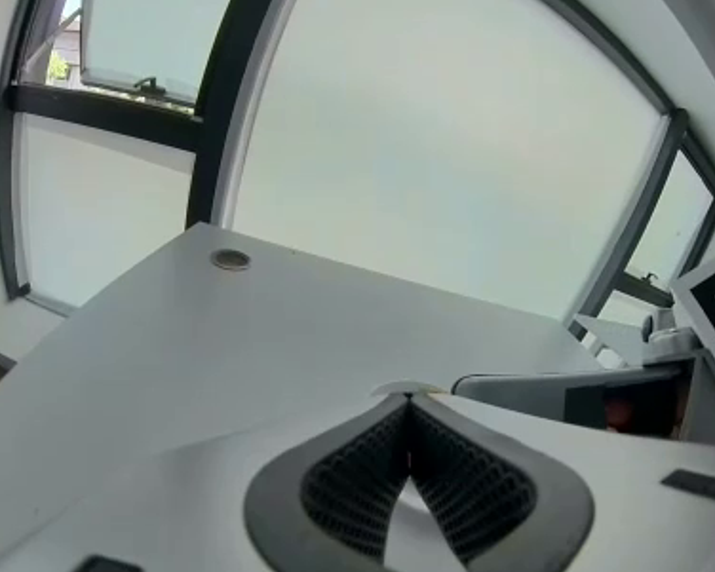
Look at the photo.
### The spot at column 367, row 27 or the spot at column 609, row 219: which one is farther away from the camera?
The spot at column 609, row 219

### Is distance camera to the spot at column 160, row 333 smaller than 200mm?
No

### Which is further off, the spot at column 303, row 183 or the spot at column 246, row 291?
The spot at column 303, row 183

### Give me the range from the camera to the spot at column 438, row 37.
595mm

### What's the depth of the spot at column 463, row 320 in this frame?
496mm

